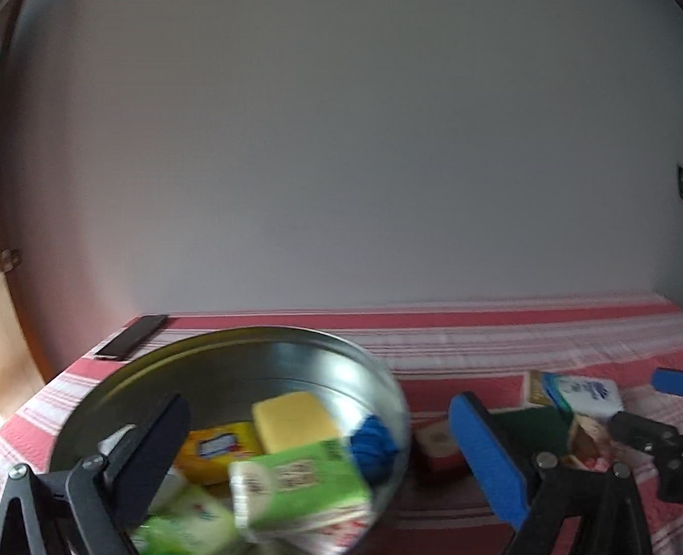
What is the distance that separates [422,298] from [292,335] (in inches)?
10.83

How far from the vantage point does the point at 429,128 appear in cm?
41.5

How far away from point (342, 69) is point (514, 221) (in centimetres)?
35.3

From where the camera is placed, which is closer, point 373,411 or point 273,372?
point 373,411

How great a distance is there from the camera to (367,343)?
1.257ft

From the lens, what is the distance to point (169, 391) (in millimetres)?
259

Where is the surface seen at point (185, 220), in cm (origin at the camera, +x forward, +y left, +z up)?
(49.2, 27.0, 10.4)

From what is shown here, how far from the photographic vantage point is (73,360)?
640 mm

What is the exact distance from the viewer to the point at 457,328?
398mm

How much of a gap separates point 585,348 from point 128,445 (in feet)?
1.45

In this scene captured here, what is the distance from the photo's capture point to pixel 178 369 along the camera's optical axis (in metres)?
0.27

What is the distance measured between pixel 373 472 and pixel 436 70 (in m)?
0.50

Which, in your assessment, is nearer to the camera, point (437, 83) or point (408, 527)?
point (408, 527)

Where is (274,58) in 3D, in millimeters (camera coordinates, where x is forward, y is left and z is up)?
(395, 96, 348)

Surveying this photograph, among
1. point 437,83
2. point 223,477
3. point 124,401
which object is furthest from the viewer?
point 437,83

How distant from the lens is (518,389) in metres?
0.26

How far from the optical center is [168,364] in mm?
269

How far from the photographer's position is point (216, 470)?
0.17 metres

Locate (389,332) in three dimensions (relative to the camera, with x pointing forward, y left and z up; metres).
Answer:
(0.409, -0.064, -0.072)

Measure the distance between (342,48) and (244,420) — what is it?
1.667 ft

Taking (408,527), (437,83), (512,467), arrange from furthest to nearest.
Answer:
(437,83) > (408,527) > (512,467)

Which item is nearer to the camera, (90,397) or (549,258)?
(90,397)

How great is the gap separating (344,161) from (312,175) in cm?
5.3
